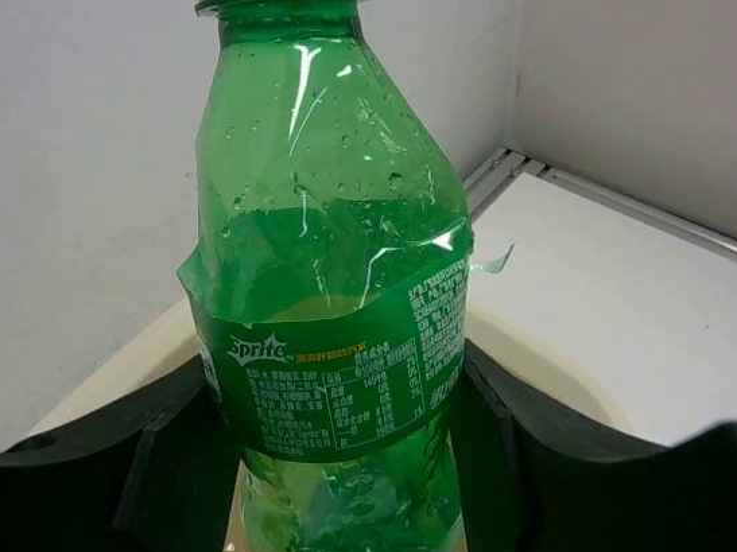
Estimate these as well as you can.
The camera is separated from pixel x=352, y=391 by 10 cm.
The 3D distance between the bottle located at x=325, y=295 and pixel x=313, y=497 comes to 5 cm.
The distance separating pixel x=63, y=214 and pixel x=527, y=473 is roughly 34 cm.
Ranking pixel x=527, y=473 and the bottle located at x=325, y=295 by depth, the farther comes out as the bottle located at x=325, y=295.
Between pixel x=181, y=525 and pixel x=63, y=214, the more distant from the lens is pixel x=63, y=214.
